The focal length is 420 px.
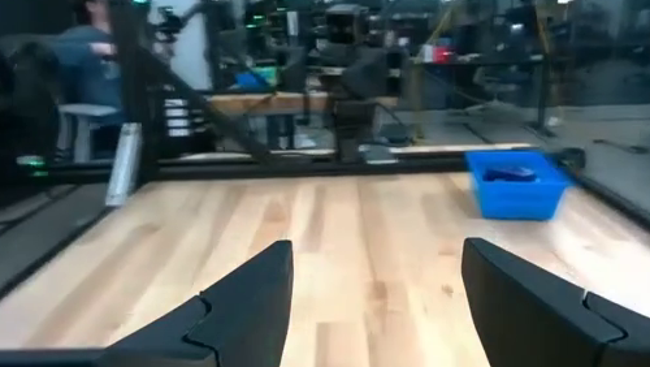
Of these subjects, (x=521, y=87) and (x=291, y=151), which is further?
(x=521, y=87)

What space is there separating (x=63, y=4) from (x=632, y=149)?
4.876 m

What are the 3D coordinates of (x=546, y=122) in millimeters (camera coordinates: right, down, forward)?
(2325, -632, 4298)

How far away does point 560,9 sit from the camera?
4003mm

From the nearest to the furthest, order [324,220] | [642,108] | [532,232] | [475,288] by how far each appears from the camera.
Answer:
[475,288], [532,232], [324,220], [642,108]

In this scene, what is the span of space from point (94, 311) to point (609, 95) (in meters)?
5.100

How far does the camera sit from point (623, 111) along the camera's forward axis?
4186mm

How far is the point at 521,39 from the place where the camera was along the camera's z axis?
4.087 meters

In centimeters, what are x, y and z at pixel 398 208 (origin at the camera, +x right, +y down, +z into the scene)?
(10.8, 3.7, 61.1)

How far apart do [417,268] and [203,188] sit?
422 mm

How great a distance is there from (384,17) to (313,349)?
450 mm

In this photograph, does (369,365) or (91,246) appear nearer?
(369,365)

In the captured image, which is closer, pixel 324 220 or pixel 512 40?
pixel 324 220

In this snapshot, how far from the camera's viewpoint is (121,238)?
559 millimetres

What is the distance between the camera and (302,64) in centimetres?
56.2

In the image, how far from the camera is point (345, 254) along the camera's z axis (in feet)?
1.618

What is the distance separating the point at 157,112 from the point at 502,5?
13.548ft

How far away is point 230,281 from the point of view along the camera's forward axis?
0.081 metres

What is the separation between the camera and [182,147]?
0.843 m

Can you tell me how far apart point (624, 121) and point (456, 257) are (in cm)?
478.5

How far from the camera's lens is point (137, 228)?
1.929 feet

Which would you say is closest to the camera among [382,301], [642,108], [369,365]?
[369,365]

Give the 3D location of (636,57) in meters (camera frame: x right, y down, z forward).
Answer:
(3.179, -1.280, 4.122)
